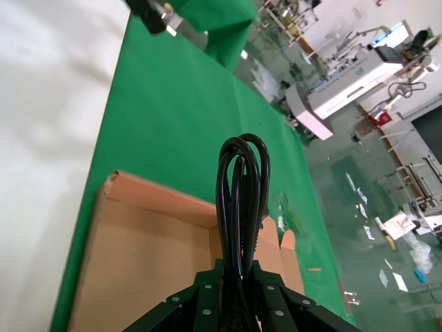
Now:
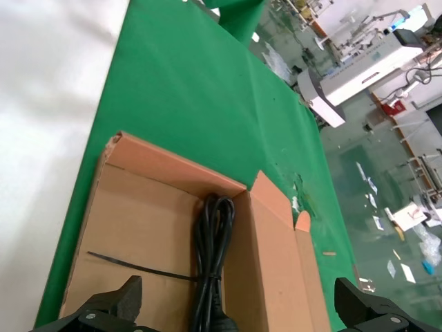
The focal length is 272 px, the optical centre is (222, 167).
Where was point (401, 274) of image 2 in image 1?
[393, 283]
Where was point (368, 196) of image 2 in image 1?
[358, 206]
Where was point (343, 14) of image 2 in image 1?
[328, 30]
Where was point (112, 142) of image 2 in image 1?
[109, 180]
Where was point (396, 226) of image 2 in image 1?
[386, 235]
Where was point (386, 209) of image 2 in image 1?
[376, 218]
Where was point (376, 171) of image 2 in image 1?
[365, 181]
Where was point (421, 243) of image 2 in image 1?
[412, 251]
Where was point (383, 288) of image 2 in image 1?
[374, 298]
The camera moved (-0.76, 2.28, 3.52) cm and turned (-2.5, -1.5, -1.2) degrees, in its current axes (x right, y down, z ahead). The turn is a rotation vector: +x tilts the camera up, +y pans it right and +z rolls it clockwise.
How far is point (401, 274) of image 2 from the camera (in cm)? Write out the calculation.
In image 1: (393, 283)
Lens distortion: small
Corrected for the turn = (393, 283) rotated by (2.5, 1.5, 1.2) degrees = (398, 275)
Parallax in x = 398 − 401 = -3 px, too small to triangulate
Depth by eye ≈ 290.8 cm
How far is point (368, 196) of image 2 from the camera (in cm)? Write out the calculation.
In image 1: (358, 206)
Lens distortion: small
Corrected for the turn = (358, 206) rotated by (2.5, 1.5, 1.2) degrees = (365, 197)
Parallax in x = 365 − 368 = -3 px, too small to triangulate
Depth by eye ≈ 333.2 cm
